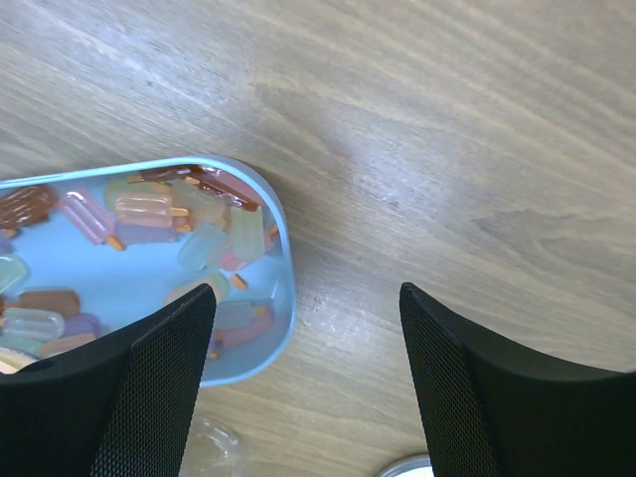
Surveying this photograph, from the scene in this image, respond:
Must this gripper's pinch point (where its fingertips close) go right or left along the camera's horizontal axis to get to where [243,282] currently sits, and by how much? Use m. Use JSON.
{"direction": "left", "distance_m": 0.034}

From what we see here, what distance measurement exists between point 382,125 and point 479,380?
5.76 inches

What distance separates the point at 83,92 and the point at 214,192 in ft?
0.257

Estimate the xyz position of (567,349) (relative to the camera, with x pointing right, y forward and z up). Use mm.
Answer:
(152, 237, -67)

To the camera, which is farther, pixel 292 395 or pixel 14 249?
pixel 292 395

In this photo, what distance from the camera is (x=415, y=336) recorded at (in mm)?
125

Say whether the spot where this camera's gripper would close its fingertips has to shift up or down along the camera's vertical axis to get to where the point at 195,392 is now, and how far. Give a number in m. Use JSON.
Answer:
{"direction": "down", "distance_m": 0.029}

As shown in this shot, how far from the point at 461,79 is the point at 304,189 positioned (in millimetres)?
94

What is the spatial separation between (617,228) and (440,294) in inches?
4.19

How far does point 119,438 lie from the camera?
8.1 cm

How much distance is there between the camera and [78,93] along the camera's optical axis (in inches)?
7.15

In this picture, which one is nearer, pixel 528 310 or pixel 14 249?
pixel 14 249

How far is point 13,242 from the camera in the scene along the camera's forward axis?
0.192 m

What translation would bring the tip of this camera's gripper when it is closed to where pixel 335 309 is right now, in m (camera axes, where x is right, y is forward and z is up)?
(0.014, 0.071, -0.019)

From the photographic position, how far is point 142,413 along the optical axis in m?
0.091

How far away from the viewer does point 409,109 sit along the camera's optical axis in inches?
7.61

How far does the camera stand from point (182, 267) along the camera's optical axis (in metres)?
0.201

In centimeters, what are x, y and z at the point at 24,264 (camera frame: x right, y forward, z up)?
(-15.0, 19.5, -1.2)

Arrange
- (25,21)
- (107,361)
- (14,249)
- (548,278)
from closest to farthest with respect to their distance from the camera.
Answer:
(107,361), (25,21), (14,249), (548,278)

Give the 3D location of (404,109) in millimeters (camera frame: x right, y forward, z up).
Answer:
(42, 193, 65)

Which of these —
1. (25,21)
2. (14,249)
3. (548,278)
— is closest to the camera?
(25,21)

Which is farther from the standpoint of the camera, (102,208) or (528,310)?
(528,310)

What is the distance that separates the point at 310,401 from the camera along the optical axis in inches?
9.25

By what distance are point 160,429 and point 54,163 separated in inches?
6.02

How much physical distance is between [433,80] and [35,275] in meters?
0.223

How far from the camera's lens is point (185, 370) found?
118 mm

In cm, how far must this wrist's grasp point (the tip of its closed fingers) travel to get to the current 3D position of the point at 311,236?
6.3
